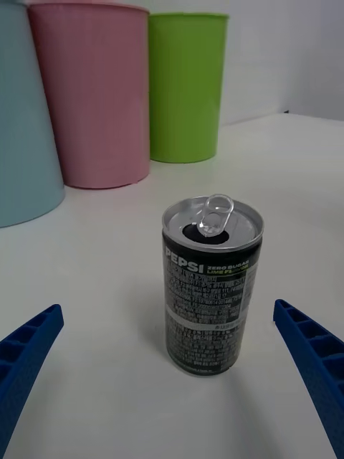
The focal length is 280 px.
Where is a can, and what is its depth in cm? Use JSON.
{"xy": [211, 287], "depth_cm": 13.8}
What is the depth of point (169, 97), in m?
0.454
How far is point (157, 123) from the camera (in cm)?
48.2
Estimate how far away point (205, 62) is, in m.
0.436
